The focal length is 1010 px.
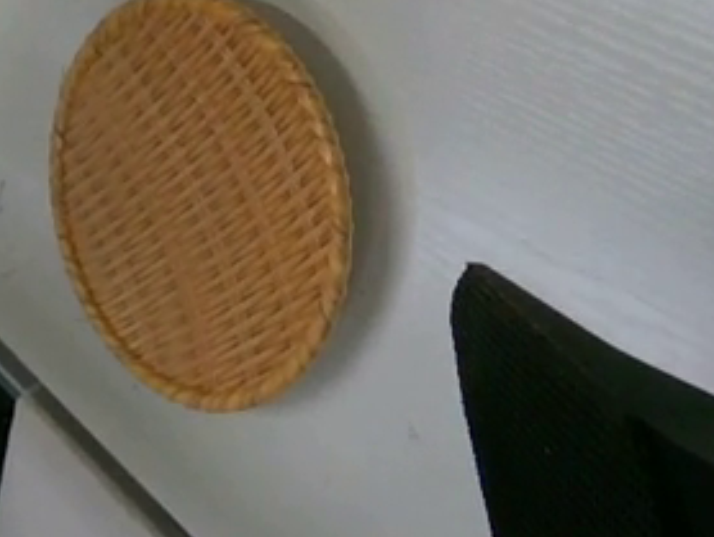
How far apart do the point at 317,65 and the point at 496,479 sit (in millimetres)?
278

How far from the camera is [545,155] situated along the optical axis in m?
0.34

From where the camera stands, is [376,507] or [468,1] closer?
[468,1]

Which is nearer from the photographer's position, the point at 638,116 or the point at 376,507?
the point at 638,116

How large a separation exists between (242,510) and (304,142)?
180mm

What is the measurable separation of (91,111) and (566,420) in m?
0.38

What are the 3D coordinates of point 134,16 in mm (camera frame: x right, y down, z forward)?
(-94, -106, 412)

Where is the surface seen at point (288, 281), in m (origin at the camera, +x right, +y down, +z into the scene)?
(-0.027, 0.005, 0.399)

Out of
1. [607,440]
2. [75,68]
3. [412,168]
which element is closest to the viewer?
[607,440]

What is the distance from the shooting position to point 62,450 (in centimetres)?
53.0

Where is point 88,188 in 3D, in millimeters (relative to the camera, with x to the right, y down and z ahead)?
(-126, -37, 462)

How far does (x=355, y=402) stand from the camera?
0.41 m

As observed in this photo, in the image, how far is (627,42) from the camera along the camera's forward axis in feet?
1.03

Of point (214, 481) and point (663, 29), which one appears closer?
point (663, 29)

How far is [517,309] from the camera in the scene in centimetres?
12.5

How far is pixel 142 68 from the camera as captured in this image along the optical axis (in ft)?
1.39

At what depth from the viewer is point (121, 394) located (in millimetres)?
501

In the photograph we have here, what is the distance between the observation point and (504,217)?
352 millimetres

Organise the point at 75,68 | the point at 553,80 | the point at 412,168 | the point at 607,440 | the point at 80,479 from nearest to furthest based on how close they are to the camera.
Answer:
the point at 607,440 < the point at 553,80 < the point at 412,168 < the point at 75,68 < the point at 80,479

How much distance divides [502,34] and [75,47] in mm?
231

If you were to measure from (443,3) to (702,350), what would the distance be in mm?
138

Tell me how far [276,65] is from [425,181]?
7.0cm

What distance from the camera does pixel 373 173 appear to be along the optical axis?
38.0 centimetres
